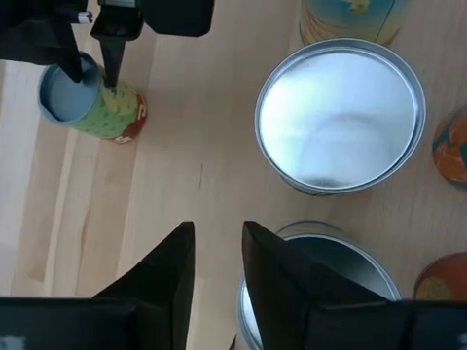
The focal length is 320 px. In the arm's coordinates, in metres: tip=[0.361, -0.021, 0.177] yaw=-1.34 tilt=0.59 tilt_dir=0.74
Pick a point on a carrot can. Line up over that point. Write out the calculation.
Carrot can: pixel (464, 140)
Going straight down, the gripper lands at: (264, 230)
Error right in the image ≈ 0.116 m
Error up in the image ≈ 0.048 m
Image right, in the arm's axes = (cos(yaw), sin(yaw)) = (cos(-1.34), sin(-1.34)) = (0.229, -0.973)
Image up, in the arm's axes = (-sin(yaw), cos(yaw)) = (0.973, 0.229)
Move = error right · image right + error up · image up = 0.116 · (0.229, -0.973) + 0.048 · (0.973, 0.229) = (0.073, -0.102) m
Target = tip + move = (0.361, -0.021) + (0.073, -0.102) = (0.434, -0.123) m
Length of the move = √(0.073² + (-0.102)²) = 0.125 m
Already lined up (within 0.02 m)? 0.125 ≥ 0.02, so no
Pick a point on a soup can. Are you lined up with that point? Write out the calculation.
Soup can: pixel (339, 122)
Going straight down, the gripper lands at: (264, 230)
Error right in the image ≈ 0.047 m
Error up in the image ≈ 0.047 m
Image right, in the arm's axes = (cos(yaw), sin(yaw)) = (cos(-1.34), sin(-1.34)) = (0.229, -0.973)
Image up, in the arm's axes = (-sin(yaw), cos(yaw)) = (0.973, 0.229)
Move = error right · image right + error up · image up = 0.047 · (0.229, -0.973) + 0.047 · (0.973, 0.229) = (0.056, -0.035) m
Target = tip + move = (0.361, -0.021) + (0.056, -0.035) = (0.417, -0.056) m
Length of the move = √(0.056² + (-0.035)²) = 0.066 m
Lined up (within 0.02 m)? 0.066 ≥ 0.02, so no
